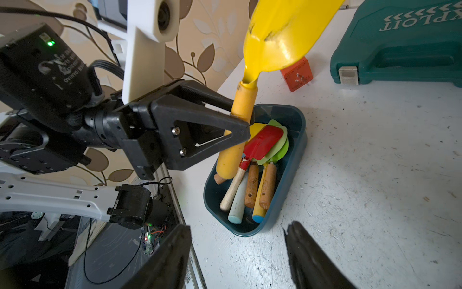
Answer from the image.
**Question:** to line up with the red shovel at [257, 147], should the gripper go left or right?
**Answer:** Right

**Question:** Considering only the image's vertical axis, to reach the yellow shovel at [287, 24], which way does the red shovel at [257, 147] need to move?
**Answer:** Up

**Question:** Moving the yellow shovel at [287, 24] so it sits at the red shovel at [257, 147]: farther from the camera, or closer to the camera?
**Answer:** Farther

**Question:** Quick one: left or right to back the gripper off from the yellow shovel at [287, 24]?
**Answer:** Left

